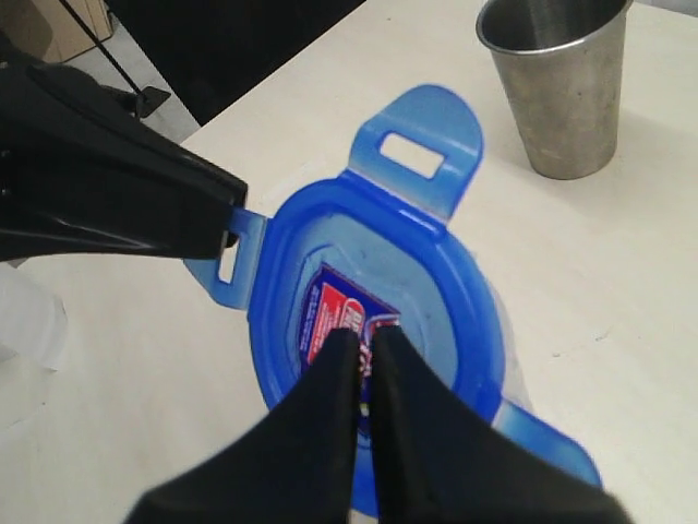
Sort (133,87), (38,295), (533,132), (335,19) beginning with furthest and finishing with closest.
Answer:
(133,87)
(335,19)
(38,295)
(533,132)

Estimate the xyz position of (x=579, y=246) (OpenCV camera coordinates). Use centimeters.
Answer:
(15.3, 0.3, 35.6)

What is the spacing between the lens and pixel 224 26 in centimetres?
67.5

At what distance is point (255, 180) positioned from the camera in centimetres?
54.2

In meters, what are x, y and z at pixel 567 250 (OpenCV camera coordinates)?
(0.145, 0.006, 0.358)

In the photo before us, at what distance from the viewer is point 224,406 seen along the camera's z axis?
1.277 ft

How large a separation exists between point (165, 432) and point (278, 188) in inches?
9.35

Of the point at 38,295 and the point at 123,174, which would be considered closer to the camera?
the point at 123,174

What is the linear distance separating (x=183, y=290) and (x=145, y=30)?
1.396ft

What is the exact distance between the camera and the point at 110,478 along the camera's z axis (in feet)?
1.277

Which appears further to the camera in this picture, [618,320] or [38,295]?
[38,295]

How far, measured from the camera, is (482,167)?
0.432m

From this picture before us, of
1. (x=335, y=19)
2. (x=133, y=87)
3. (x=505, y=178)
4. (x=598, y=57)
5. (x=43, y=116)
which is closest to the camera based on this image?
(x=43, y=116)

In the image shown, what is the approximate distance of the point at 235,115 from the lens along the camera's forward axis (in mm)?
638

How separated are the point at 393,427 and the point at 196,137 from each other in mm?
613

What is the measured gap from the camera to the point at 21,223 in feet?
0.537

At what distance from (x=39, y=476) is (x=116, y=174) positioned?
36.5cm

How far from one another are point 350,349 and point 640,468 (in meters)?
0.239

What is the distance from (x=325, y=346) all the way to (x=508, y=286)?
279 mm

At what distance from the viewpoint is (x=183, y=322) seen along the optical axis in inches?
18.00

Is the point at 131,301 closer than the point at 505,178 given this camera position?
No

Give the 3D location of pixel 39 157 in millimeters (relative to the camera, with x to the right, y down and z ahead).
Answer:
(-89, -24, 156)

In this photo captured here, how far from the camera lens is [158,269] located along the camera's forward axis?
51.5 cm
